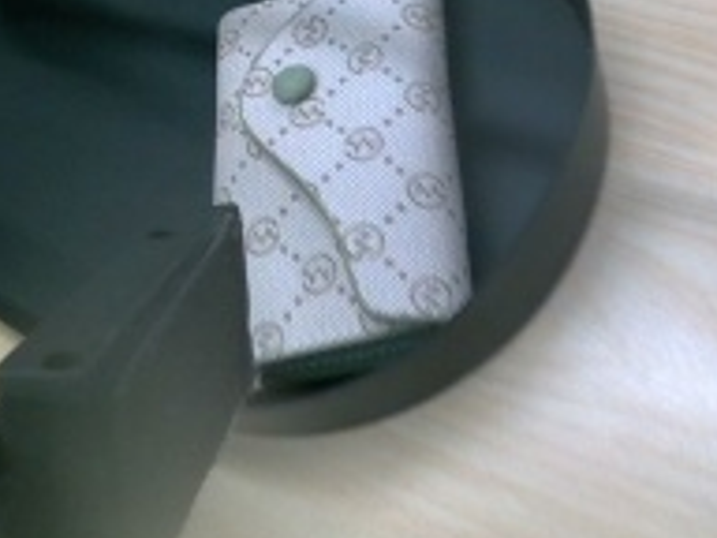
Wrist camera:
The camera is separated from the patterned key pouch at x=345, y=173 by 18 cm.
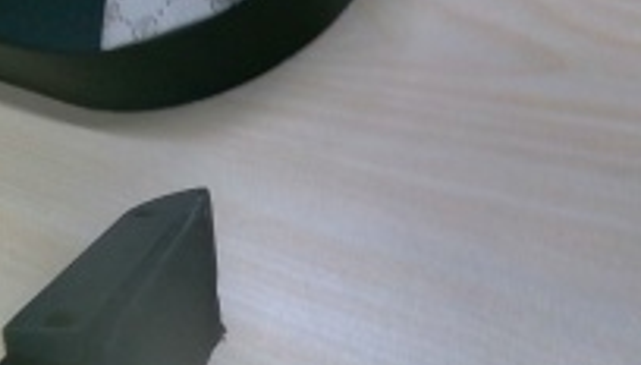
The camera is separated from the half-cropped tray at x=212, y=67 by 22 cm.
